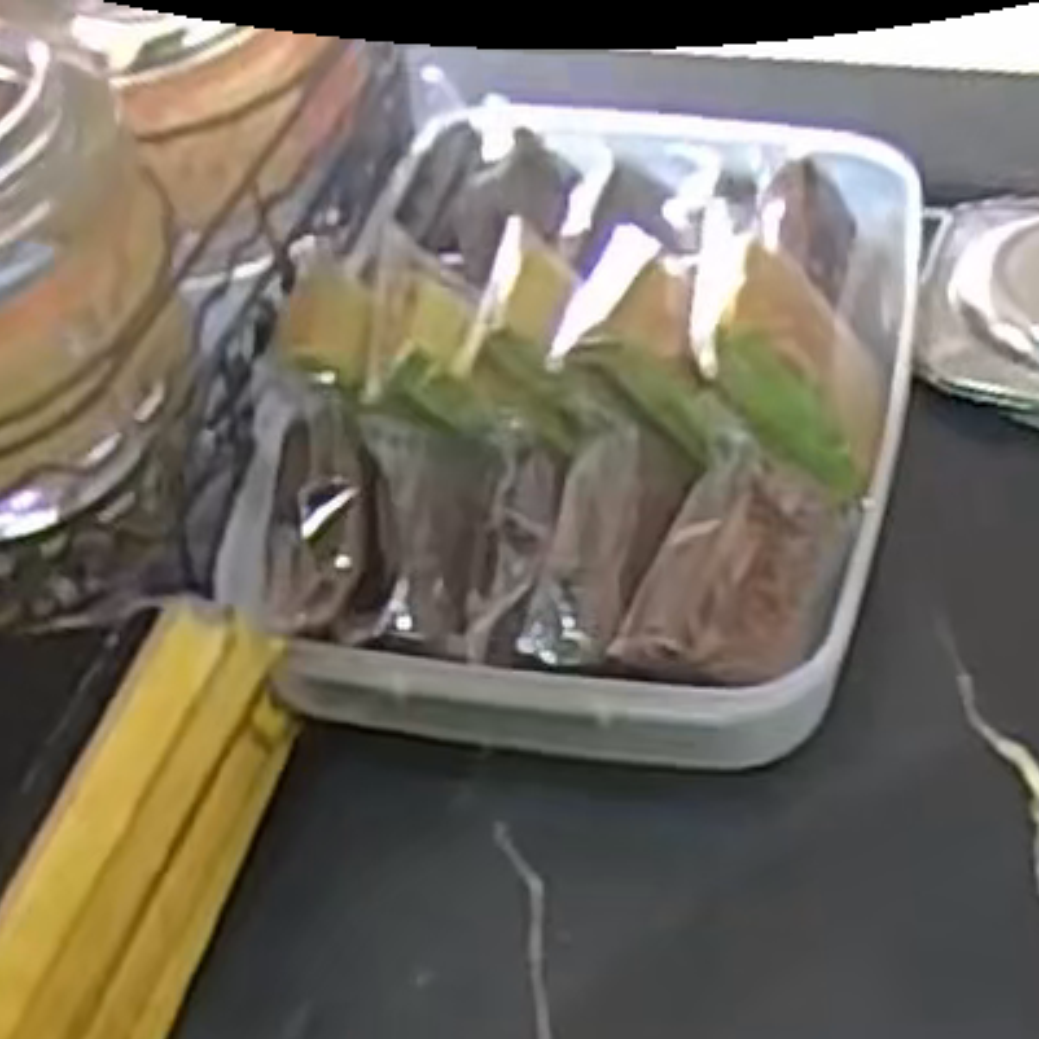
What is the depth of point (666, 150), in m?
0.551
